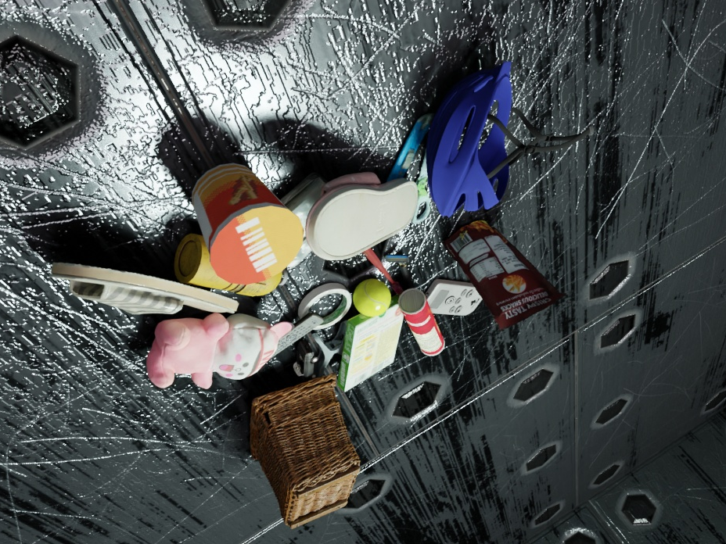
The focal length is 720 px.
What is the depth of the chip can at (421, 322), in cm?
135.2
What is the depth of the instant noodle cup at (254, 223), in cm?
93.8
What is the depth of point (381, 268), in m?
1.224
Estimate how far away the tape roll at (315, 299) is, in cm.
122.7
